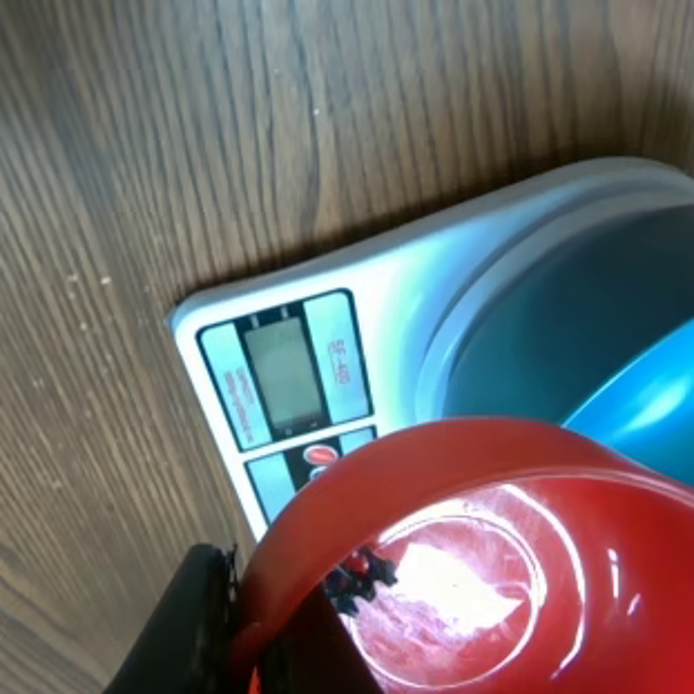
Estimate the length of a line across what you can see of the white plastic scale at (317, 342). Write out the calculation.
Physical size ≈ 17.6 cm
Edge pixels: (210, 427), (613, 158)
Size in the image = √((613 − 210)² + (427 − 158)²) = 485 px
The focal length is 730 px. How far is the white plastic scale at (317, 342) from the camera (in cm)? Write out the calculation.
Depth = focal length × physical size ÷ size in the image = 730 × 17.6 ÷ 485 = 26.5 cm
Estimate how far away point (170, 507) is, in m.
0.321
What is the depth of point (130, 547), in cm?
33.0
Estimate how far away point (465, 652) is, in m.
0.111
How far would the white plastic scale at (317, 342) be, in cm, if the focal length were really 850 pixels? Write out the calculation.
Depth = focal length × physical size ÷ size in the image = 850 × 17.6 ÷ 485 = 30.8 cm
